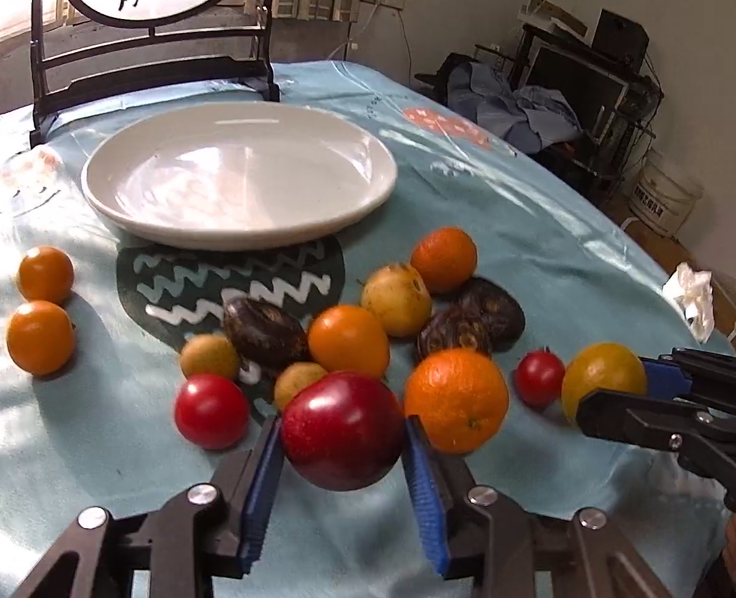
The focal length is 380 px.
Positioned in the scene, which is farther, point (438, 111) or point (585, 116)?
point (585, 116)

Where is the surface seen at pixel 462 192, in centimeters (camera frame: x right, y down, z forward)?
(8.9, -10.1, 34.0)

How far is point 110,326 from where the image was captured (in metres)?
0.171

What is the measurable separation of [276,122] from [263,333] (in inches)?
11.44

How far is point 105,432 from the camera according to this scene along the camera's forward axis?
0.131 meters

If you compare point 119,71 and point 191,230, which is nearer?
point 191,230

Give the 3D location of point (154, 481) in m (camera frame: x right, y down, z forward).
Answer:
(-0.087, 0.074, 0.123)

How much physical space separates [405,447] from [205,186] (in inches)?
9.97

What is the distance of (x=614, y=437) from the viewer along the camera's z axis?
4.25 inches

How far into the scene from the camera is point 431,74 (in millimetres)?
1335

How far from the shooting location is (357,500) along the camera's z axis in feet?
0.453

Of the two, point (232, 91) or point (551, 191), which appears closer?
point (551, 191)

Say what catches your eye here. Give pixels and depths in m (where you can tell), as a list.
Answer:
- blue tablecloth (495,233): 0.317 m
- empty white plate (243,226)
- red apple (342,429): 0.100 m

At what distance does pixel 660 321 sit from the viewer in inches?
10.86

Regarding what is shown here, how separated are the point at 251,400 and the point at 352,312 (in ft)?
0.204

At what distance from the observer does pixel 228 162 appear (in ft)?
1.003

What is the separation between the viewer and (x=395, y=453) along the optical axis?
109mm

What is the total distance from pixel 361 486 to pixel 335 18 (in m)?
1.182
